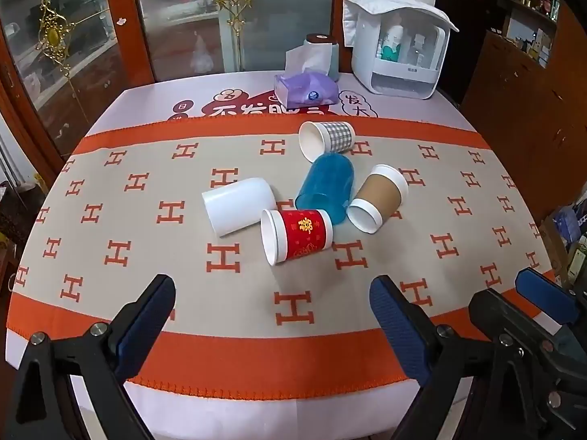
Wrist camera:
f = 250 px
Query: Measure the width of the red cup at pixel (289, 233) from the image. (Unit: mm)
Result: 57 millimeters.
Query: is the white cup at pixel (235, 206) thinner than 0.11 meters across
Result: Yes.
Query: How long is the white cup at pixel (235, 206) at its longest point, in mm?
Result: 91 millimeters.
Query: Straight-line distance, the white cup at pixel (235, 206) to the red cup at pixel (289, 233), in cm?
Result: 8.4 centimeters.
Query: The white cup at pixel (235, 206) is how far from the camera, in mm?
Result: 322 millimeters.
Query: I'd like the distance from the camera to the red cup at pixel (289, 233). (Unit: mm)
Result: 284 millimeters.
